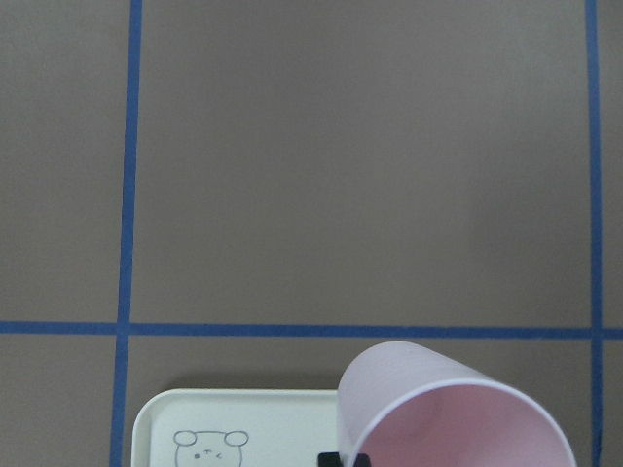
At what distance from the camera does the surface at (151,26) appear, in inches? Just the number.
15.1
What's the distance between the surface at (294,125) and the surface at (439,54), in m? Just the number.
0.141
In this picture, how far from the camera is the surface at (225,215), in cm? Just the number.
37.7
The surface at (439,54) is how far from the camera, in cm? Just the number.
39.3
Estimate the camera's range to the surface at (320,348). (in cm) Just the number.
37.3
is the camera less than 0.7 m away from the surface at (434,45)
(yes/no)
yes
